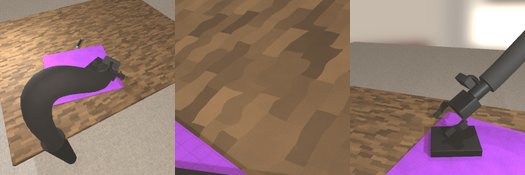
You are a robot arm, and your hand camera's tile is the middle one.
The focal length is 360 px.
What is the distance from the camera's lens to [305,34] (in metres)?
0.279

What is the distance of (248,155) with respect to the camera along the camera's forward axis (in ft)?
0.614

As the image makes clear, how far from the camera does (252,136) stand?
0.649 ft

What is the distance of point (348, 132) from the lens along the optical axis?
0.639ft

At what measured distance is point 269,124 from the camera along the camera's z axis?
20.4 cm

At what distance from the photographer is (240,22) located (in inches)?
12.05

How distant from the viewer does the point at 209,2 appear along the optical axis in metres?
0.343

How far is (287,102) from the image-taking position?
0.218m
